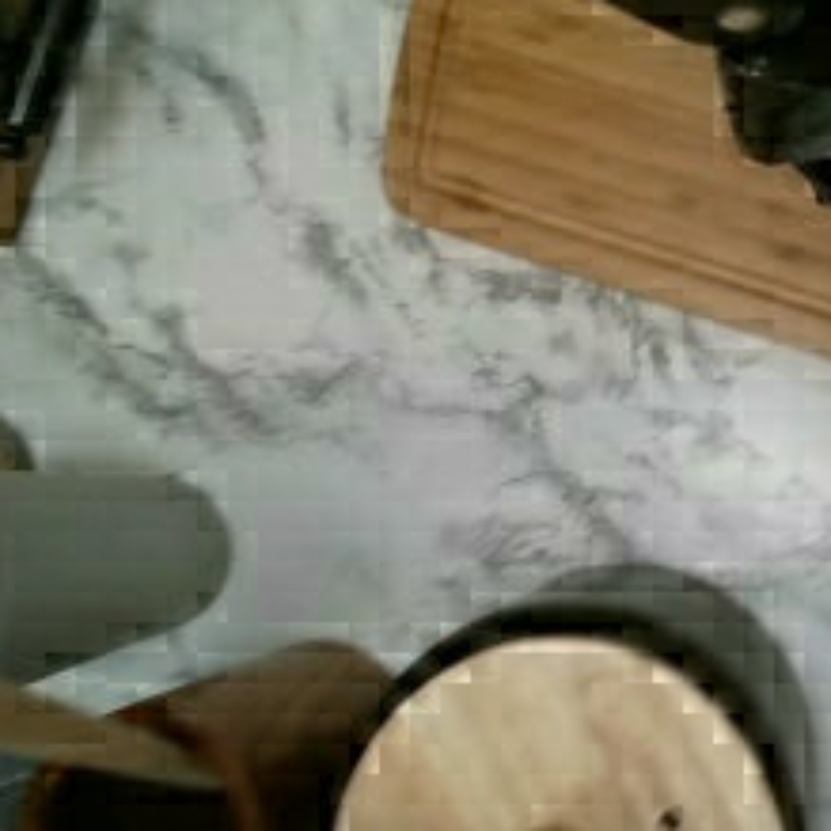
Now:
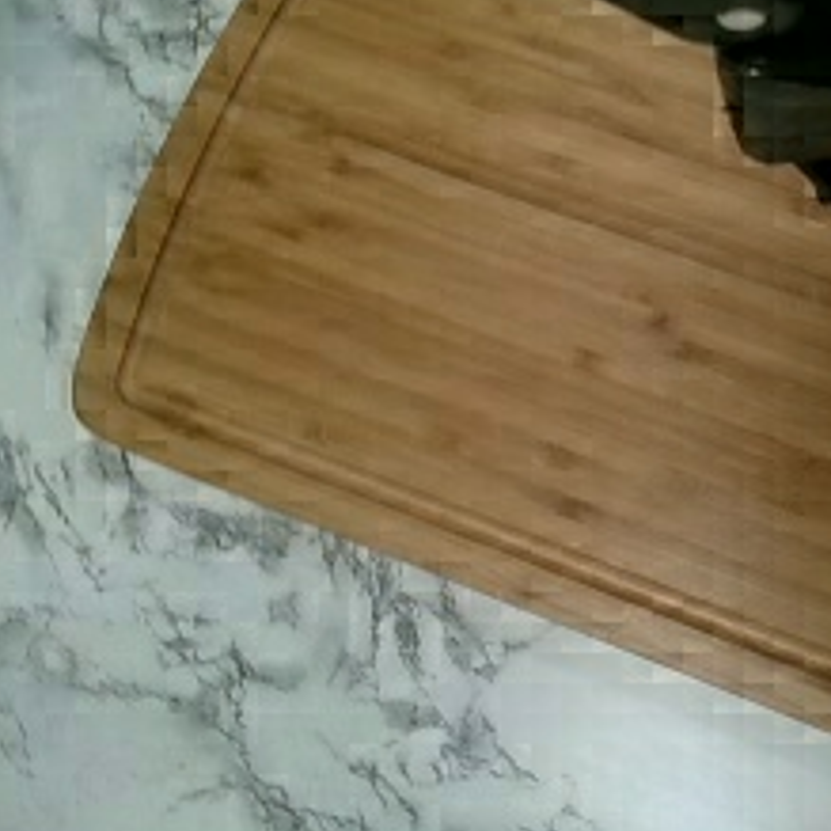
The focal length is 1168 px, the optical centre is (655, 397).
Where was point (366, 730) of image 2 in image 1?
[635, 429]
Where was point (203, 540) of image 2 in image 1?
[493, 293]
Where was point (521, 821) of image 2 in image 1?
[758, 489]
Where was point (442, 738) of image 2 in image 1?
[694, 432]
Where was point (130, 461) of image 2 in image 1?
[428, 234]
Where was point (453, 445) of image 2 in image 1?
[689, 207]
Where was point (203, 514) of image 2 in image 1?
[490, 273]
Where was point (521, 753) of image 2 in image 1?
[756, 441]
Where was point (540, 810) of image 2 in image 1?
[773, 481]
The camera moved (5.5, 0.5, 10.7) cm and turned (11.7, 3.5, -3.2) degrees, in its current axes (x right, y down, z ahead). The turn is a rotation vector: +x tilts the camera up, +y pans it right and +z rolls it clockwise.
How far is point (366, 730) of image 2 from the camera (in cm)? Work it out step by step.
Same point in image 1: (635, 429)
Lens distortion: small
Corrected for the turn = (635, 429) rotated by (-11.7, -3.5, 3.2) degrees = (553, 670)
Disparity in x = 553 - 366 = 187 px
Pixels from centre = 553 - 655 = -102 px
Depth = (focal length · move right - pixels from centre · move ahead) / disparity = (1168 · 5.5 - (-102) · 10.7) / 187 = (6424 - (-1091.4)) / 187 = 7515.4 / 187 = 40.2 cm
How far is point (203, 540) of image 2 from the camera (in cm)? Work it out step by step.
Same point in image 1: (493, 293)
Lens distortion: small
Corrected for the turn = (493, 293) rotated by (-11.7, -3.5, 3.2) degrees = (418, 521)
Disparity in x = 418 - 203 = 215 px
Pixels from centre = 418 - 655 = -237 px
Depth = (focal length · move right - pixels from centre · move ahead) / disparity = (1168 · 5.5 - (-237) · 10.7) / 215 = (6424 - (-2535.9)) / 215 = 8959.9 / 215 = 41.7 cm
